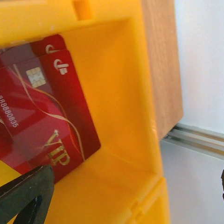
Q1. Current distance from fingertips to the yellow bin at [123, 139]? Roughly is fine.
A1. ~4 cm

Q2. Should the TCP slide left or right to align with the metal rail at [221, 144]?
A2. right

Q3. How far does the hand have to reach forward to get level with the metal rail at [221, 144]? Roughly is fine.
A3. ~17 cm

